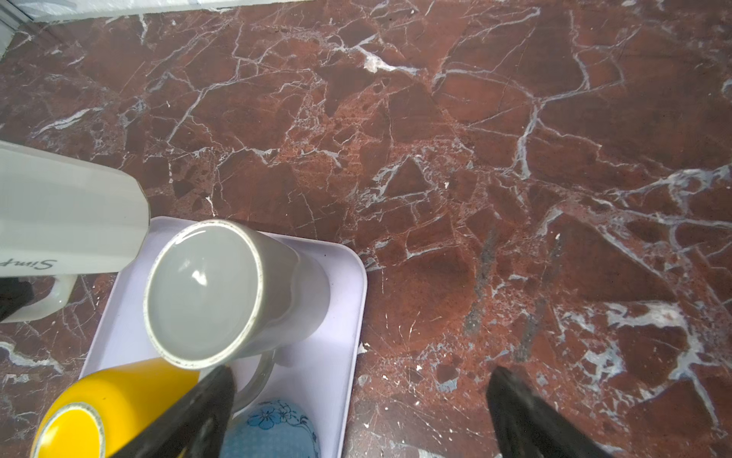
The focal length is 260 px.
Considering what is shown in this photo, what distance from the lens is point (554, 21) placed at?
0.274m

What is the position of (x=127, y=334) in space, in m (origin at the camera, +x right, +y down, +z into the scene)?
(-0.241, 0.102, 0.271)

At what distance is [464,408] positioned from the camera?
0.670 ft

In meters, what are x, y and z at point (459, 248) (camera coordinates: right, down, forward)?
(0.095, 0.015, 0.235)

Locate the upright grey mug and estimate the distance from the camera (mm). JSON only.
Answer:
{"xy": [206, 293], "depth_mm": 144}

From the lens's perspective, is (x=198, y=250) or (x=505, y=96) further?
(x=505, y=96)

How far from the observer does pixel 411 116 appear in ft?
0.909

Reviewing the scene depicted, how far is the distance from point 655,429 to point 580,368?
0.172 ft

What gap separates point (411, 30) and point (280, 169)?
0.220m

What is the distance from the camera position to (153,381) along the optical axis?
0.576ft

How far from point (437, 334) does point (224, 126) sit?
1.074 ft

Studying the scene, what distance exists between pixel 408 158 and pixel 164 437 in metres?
0.255

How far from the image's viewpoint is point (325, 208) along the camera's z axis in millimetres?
269

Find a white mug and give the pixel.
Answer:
[67,214]

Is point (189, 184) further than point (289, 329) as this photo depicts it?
Yes

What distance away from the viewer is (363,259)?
0.816 feet

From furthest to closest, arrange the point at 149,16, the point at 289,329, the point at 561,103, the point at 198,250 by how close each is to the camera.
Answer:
the point at 149,16 > the point at 561,103 > the point at 289,329 > the point at 198,250

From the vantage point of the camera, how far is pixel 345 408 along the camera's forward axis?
0.215 m

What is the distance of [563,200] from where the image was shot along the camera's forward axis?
0.229m
